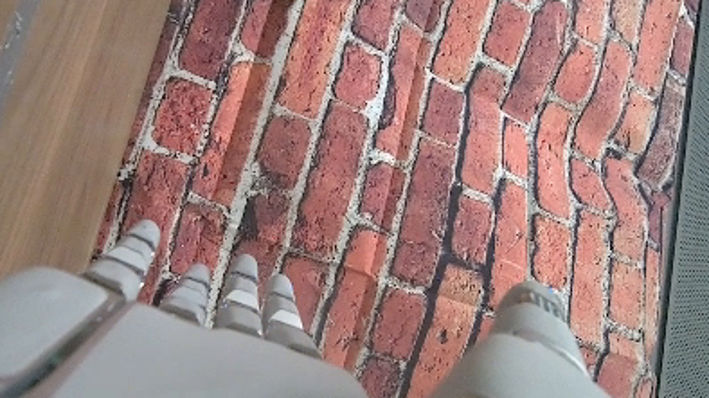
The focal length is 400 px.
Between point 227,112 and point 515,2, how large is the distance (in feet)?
1.521

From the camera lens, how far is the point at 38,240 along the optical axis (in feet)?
0.895

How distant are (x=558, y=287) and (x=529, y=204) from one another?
11.3 centimetres

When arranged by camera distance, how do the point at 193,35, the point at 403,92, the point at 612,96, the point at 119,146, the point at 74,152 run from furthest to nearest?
the point at 612,96
the point at 403,92
the point at 193,35
the point at 119,146
the point at 74,152

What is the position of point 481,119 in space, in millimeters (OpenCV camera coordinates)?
(176, -102, 629)

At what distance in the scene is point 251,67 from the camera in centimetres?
51.0

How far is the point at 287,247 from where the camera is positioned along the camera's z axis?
496 millimetres

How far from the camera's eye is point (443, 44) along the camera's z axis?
0.626m

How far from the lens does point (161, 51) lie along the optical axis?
0.471 metres

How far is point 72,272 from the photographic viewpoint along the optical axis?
0.358 m

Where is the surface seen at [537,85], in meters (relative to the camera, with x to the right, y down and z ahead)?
(0.268, -0.155, 0.678)

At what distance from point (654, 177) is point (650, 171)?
1.1 cm

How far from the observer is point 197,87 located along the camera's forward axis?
48.0cm

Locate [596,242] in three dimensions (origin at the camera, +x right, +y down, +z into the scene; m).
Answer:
(0.346, 0.063, 0.647)

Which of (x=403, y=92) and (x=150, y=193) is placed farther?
(x=403, y=92)

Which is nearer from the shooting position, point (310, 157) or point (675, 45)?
point (310, 157)

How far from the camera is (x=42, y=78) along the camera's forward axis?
0.765ft

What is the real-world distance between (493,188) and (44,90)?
536mm

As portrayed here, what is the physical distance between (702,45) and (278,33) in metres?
1.560

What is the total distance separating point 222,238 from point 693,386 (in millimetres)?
1353

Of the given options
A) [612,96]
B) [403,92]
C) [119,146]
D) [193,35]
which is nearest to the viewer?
[119,146]

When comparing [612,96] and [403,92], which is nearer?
[403,92]

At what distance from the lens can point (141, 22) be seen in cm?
39.4
